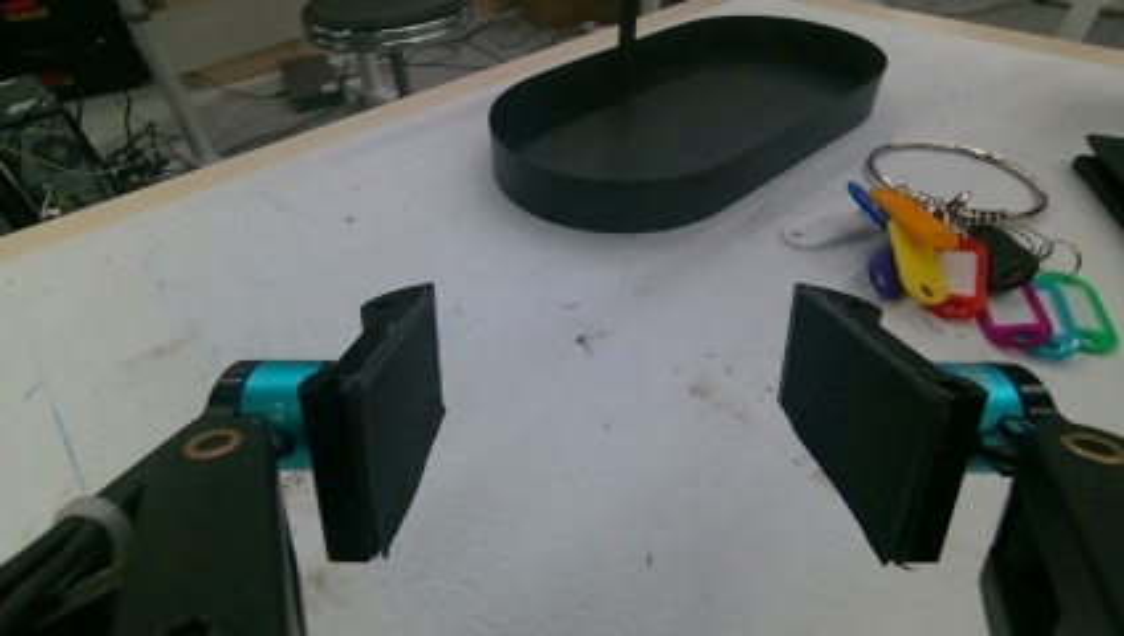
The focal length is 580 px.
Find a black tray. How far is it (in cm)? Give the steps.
Pixel: (650, 131)
Endpoints: (491, 134), (864, 115)
Apparent span = sqrt((864 - 491)^2 + (134 - 115)^2) = 373 px
True span: about 23.5 cm
Distance = focal length * true span / apparent span = 580 * 23.5 / 373 = 36.5 cm
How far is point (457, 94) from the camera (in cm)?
43.8
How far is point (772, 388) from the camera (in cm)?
21.8
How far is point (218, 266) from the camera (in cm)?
28.4
